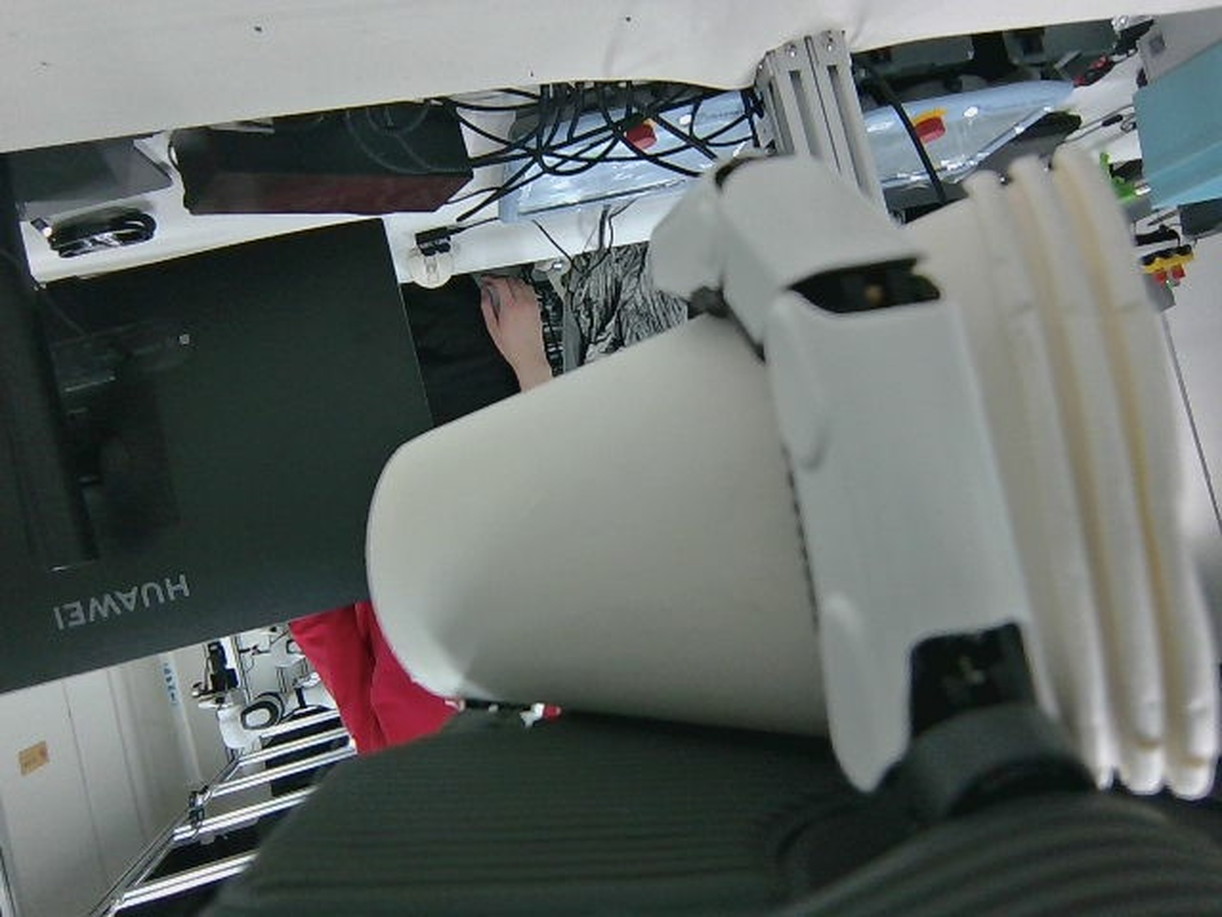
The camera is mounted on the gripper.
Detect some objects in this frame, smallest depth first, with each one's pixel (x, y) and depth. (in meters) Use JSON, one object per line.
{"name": "black box", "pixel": [382, 159], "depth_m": 0.706}
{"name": "black Huawei monitor", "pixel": [230, 419], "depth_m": 0.714}
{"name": "light blue box", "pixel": [623, 178], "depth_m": 0.953}
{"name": "light blue box", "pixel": [1179, 117], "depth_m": 0.972}

